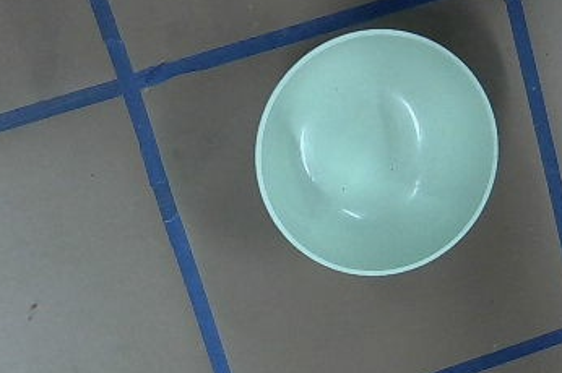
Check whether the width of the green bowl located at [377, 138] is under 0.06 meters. No.
